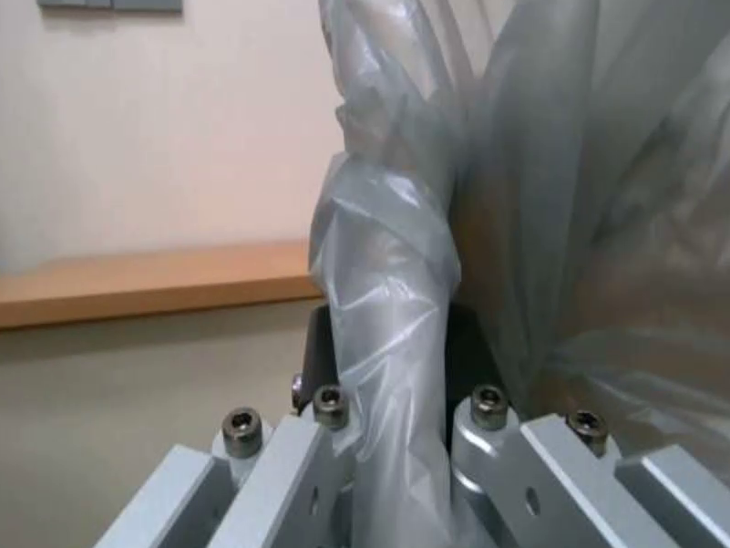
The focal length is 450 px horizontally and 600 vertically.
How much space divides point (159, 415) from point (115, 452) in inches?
1.35

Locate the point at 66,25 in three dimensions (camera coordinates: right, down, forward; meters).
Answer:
(-0.371, -0.233, 0.536)

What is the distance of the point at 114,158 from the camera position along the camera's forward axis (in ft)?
1.849

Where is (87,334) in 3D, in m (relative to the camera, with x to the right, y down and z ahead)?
(-0.179, 0.029, 0.276)

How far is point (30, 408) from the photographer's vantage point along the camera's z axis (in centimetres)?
27.1

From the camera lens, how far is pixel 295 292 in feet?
0.999

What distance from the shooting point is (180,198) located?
592 mm

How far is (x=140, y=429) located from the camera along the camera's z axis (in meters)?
0.293

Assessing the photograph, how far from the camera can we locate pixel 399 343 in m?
0.105

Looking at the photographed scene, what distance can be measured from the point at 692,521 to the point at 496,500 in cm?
3.3

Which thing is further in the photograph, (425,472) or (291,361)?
(291,361)

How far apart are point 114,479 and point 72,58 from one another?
0.443m

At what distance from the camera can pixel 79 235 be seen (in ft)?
1.829

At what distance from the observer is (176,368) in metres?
0.297

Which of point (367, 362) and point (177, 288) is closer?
point (367, 362)

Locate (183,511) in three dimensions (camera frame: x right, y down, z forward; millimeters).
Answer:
(-32, 31, 75)

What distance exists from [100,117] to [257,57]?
21.2cm

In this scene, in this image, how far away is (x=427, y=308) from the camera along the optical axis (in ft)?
0.352

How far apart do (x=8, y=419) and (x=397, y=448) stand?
0.293 meters

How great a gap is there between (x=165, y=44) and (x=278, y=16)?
0.154 metres

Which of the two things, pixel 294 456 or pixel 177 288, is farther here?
pixel 177 288

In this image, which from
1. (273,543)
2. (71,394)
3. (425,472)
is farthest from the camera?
(71,394)

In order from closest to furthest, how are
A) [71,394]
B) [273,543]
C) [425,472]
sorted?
[273,543]
[425,472]
[71,394]
